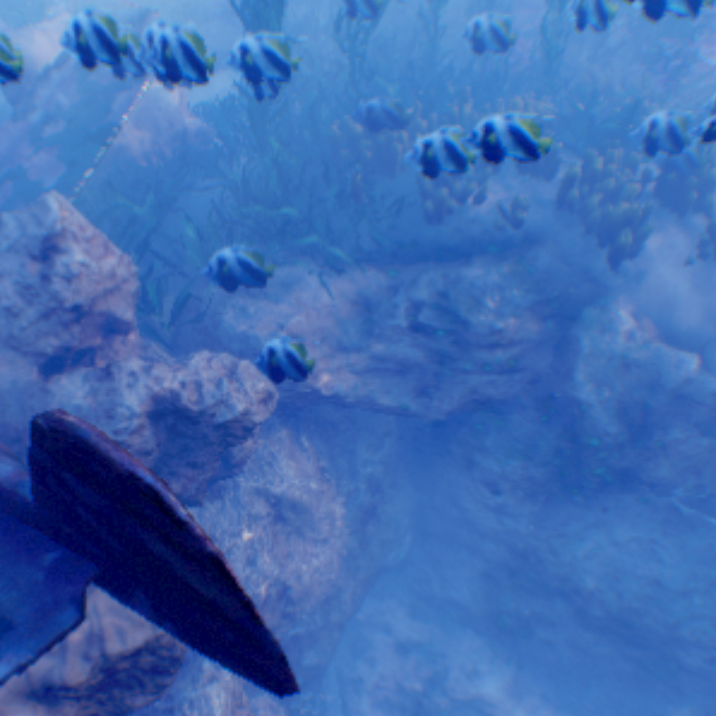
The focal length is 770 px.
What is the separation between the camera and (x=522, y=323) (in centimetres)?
1062

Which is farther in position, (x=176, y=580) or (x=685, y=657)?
(x=685, y=657)

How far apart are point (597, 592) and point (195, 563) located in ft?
30.3

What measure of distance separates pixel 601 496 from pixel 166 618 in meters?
8.72

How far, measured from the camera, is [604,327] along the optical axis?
10.4m

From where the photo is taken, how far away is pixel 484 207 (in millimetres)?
11636

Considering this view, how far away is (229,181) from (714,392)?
24.0ft

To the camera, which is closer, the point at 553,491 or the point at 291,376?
the point at 291,376

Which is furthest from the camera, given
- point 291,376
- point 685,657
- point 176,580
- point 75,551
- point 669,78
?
point 669,78

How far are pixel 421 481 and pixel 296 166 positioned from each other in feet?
17.0

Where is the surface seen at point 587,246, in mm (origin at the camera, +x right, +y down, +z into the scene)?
(2950, -1413, 11155)

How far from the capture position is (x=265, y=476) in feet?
31.7

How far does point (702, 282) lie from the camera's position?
10.9 metres

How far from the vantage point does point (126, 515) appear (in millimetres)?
3607

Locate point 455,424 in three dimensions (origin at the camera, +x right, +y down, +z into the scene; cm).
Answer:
(137, 106, 1192)

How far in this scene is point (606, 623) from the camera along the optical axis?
11.7 meters

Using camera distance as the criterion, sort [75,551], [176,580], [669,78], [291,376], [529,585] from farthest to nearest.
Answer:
[669,78] → [529,585] → [291,376] → [75,551] → [176,580]

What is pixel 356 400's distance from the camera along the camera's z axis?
10.4 m

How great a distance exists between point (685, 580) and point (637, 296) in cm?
384

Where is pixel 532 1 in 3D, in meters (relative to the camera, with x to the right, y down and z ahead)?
(3.28, -7.00, 16.95)

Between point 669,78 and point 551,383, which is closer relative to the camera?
point 551,383

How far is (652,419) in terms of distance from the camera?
10.6 meters

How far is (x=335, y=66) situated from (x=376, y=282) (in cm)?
567
